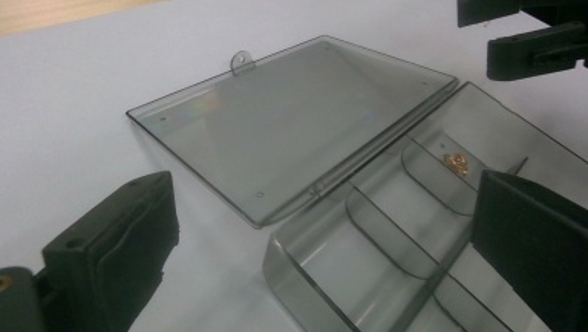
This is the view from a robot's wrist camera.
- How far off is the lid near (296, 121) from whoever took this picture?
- Estimated at 23.2 centimeters.
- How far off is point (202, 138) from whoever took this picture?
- Estimated at 20.6 centimeters.
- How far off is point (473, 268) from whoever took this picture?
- Estimated at 19.1 centimeters.
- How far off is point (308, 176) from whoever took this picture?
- Estimated at 20.6 centimeters.
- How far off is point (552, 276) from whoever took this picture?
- Estimated at 6.4 centimeters.
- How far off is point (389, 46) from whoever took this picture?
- Estimated at 31.8 centimeters.
